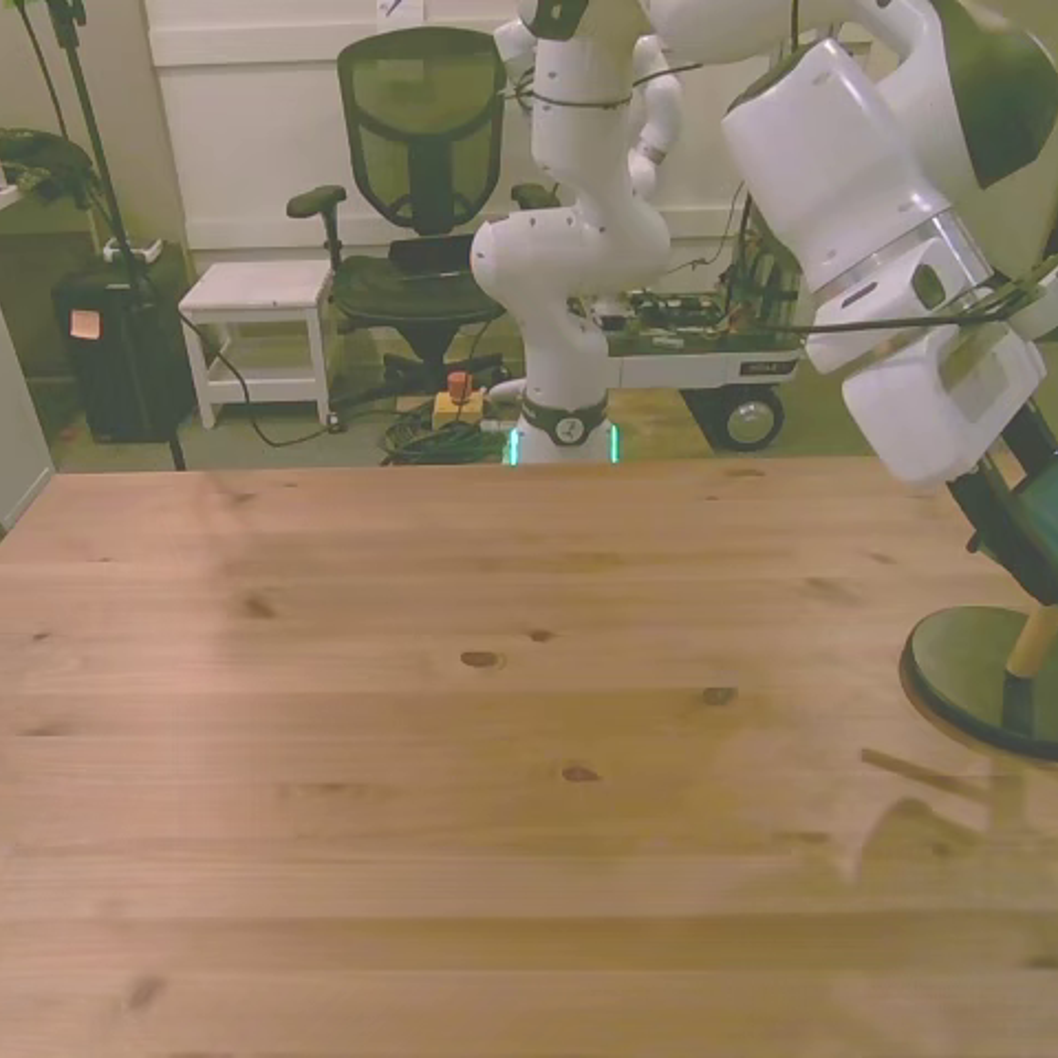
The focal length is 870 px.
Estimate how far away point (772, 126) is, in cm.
50.4
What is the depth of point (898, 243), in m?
0.487
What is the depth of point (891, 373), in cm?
46.1
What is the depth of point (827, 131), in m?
0.490
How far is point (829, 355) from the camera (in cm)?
48.6
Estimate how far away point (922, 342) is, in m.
0.455
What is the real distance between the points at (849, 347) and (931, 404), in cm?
5.3
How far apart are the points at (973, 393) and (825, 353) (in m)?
0.084
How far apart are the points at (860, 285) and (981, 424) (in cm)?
10.2
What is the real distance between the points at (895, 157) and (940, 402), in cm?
14.9
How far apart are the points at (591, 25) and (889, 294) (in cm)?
51.2
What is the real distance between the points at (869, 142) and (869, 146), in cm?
0.2
